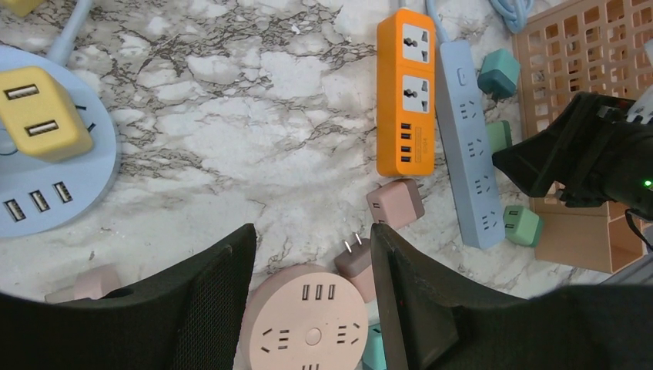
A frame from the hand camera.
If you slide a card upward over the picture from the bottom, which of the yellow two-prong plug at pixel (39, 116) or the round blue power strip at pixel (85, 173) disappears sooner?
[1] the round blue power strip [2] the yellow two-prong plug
1
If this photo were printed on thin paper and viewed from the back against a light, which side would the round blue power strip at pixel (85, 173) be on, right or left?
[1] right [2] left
1
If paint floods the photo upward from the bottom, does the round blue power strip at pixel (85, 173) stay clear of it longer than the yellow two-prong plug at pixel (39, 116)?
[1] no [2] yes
1
